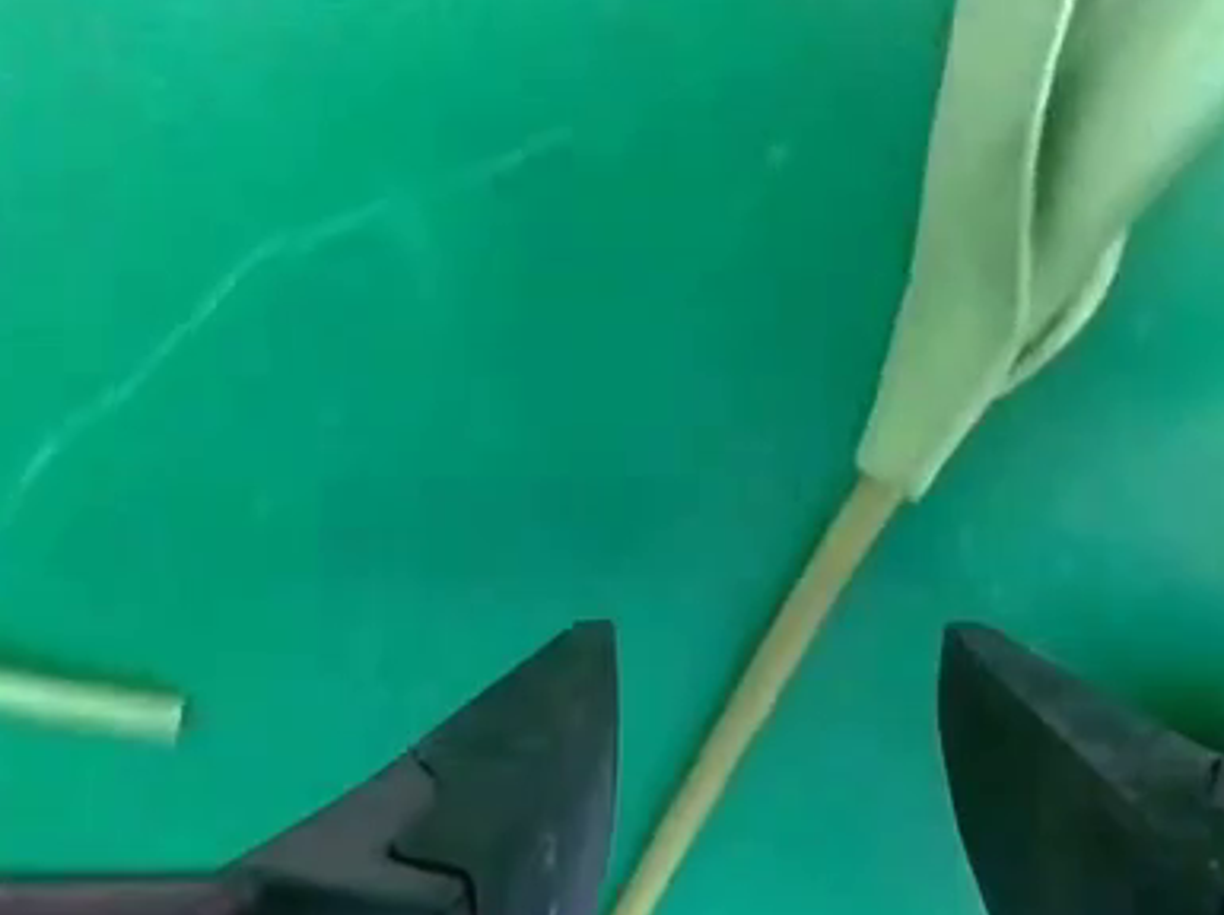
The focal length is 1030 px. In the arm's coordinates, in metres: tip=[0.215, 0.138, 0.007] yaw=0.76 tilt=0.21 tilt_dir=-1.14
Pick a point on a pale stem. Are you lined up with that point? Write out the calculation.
Pale stem: at (739, 725)
Going straight down, the gripper lands at: (787, 618)
Error right in the image ~ -0.005 m
Error up in the image ~ -0.017 m
Image right, in the arm's axes = (cos(yaw), sin(yaw)) = (cos(0.76), sin(0.76)) = (0.725, 0.689)
Image up, in the arm's axes = (-sin(yaw), cos(yaw)) = (-0.689, 0.725)
Move = error right * image right + error up * image up = -0.005 * (0.725, 0.689) + (-0.017) * (-0.689, 0.725) = (0.008, -0.016) m
New position = tip + move = (0.215, 0.138) + (0.008, -0.016) = (0.223, 0.122) m
Distance to move = sqrt(0.008**2 + (-0.016)**2) = 0.018 m
Lined up (within 0.02 m)? 0.018 < 0.02, so yes
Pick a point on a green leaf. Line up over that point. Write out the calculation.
Green leaf: at (1053, 138)
Going straight down, the gripper lands at: (787, 618)
Error right in the image ~ 0.018 m
Error up in the image ~ 0.054 m
Image right, in the arm's axes = (cos(yaw), sin(yaw)) = (cos(0.76), sin(0.76)) = (0.725, 0.689)
Image up, in the arm's axes = (-sin(yaw), cos(yaw)) = (-0.689, 0.725)
Move = error right * image right + error up * image up = 0.018 * (0.725, 0.689) + 0.054 * (-0.689, 0.725) = (-0.024, 0.052) m
New position = tip + move = (0.215, 0.138) + (-0.024, 0.052) = (0.191, 0.190) m
Distance to move = sqrt((-0.024)**2 + 0.052**2) = 0.057 m
Lined up to begin with (within 0.02 m)? 0.057 >= 0.02, so no
